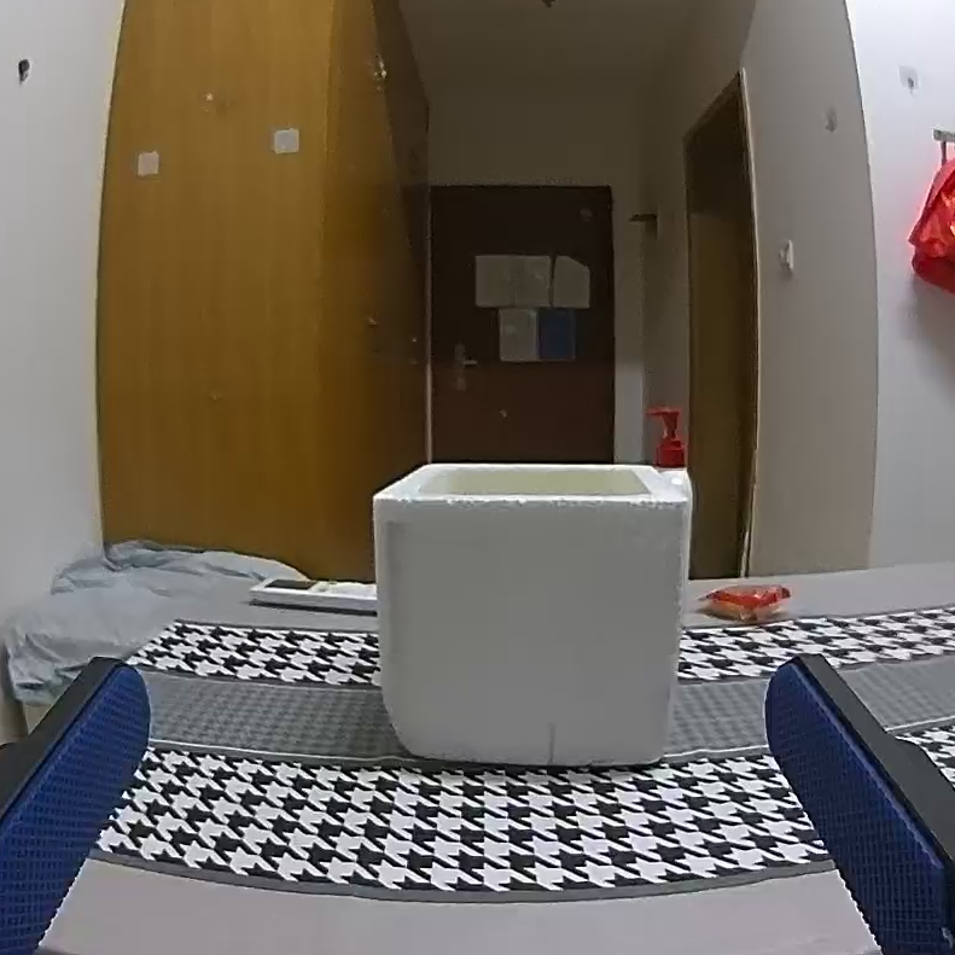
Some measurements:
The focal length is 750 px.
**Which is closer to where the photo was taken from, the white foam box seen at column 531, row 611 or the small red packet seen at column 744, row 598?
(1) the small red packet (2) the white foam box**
2

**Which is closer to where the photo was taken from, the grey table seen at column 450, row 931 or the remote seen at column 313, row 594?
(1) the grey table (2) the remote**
1

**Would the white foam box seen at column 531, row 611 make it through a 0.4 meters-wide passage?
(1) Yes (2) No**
1

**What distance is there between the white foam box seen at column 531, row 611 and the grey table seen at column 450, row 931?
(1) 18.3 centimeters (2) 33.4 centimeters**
1

